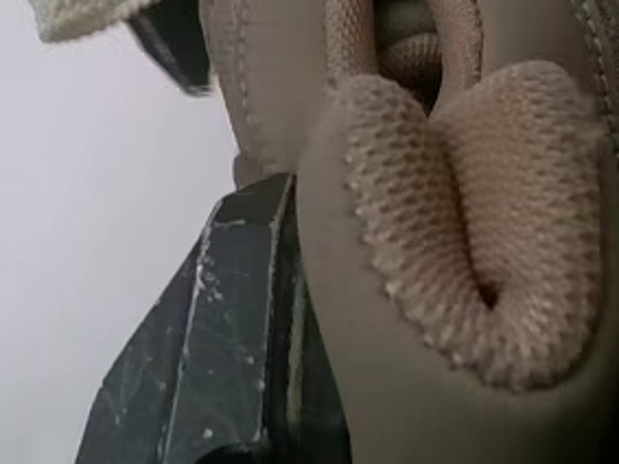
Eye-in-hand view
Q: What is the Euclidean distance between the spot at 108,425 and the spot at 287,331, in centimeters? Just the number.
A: 1.4
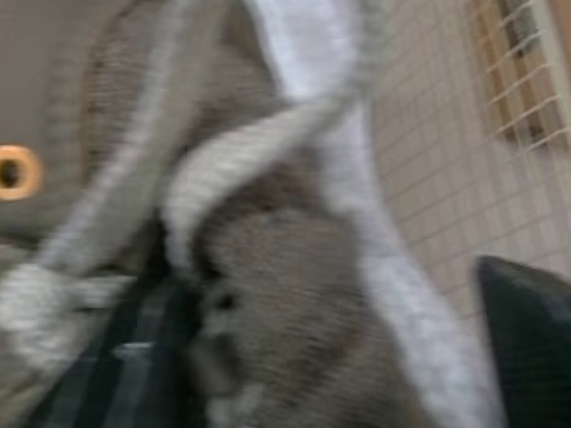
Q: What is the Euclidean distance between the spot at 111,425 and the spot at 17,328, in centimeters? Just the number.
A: 2.6
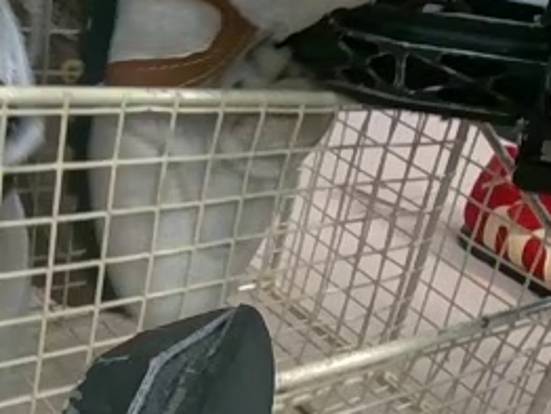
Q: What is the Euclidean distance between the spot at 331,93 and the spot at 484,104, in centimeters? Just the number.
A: 4.0
